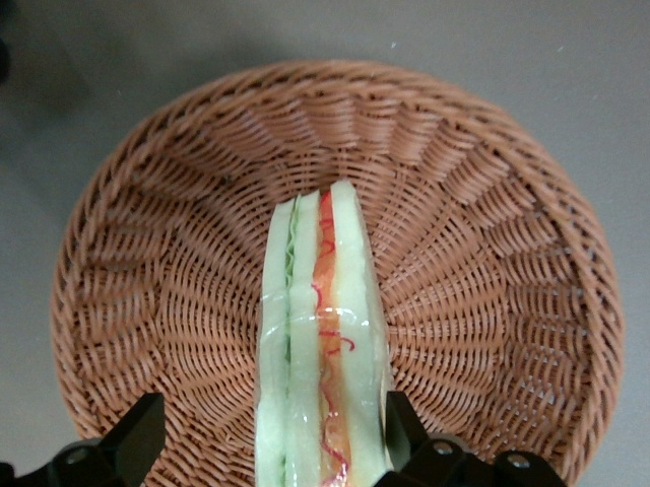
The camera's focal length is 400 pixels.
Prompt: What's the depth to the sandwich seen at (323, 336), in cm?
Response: 16.1 cm

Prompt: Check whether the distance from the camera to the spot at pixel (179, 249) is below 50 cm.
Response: yes

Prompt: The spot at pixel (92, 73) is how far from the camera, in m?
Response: 0.238 m

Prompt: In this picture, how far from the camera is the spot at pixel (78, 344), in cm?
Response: 21.7 cm

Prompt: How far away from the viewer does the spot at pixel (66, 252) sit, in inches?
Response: 8.0 in

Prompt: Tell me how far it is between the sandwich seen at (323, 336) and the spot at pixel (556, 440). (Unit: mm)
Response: 145 mm

